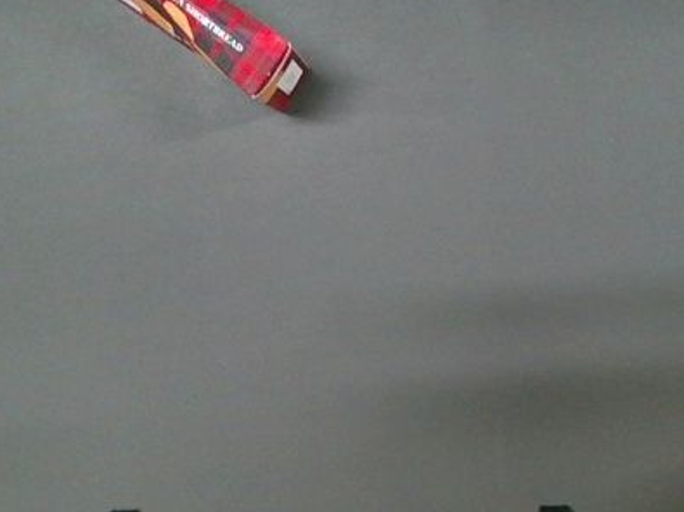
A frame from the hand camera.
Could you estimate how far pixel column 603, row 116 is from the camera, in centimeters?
51.0 cm
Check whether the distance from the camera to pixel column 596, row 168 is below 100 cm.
Yes
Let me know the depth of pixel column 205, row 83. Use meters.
0.530 m
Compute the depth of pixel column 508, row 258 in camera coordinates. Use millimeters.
532 mm
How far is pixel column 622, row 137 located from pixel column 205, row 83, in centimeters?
32.3 cm
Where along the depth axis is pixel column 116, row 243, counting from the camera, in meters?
0.554 m
